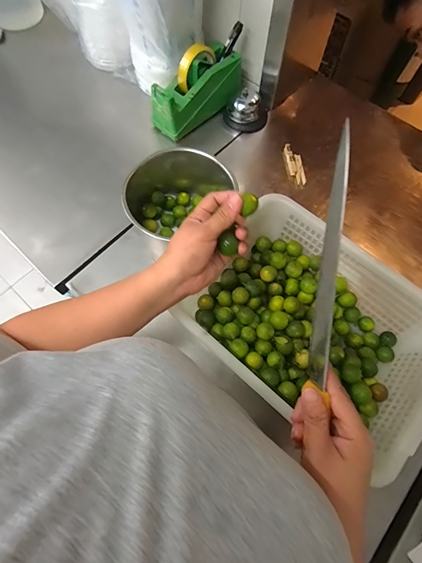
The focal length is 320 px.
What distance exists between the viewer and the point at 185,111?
0.65 meters

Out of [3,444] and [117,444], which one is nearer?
[3,444]

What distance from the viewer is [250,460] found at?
0.21 metres

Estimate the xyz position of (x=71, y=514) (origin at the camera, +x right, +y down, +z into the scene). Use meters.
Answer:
(-0.064, 0.106, 0.144)

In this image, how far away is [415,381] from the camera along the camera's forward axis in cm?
43.3

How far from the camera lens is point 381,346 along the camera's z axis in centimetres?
50.1

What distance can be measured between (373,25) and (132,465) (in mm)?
2115

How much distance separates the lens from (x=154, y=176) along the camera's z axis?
55.1cm

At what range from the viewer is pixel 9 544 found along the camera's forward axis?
0.410 ft

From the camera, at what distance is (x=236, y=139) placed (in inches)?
27.73

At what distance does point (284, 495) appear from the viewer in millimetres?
209

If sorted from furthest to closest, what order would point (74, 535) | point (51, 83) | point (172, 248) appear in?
point (51, 83) > point (172, 248) > point (74, 535)

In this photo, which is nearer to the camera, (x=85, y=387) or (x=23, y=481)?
(x=23, y=481)

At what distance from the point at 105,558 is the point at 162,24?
75.7cm

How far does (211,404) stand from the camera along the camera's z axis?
0.756 feet

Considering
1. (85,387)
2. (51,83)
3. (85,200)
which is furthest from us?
(51,83)

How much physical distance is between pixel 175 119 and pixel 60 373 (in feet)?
1.94

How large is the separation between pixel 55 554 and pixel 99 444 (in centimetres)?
4.7

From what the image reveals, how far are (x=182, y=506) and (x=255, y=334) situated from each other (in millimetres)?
299

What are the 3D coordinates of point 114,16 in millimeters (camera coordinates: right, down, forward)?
(-202, -554, 662)

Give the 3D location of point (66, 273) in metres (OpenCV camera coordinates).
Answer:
(-0.256, -0.014, 0.559)

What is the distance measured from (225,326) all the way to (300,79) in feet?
2.30

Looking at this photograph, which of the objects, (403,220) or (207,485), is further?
(403,220)
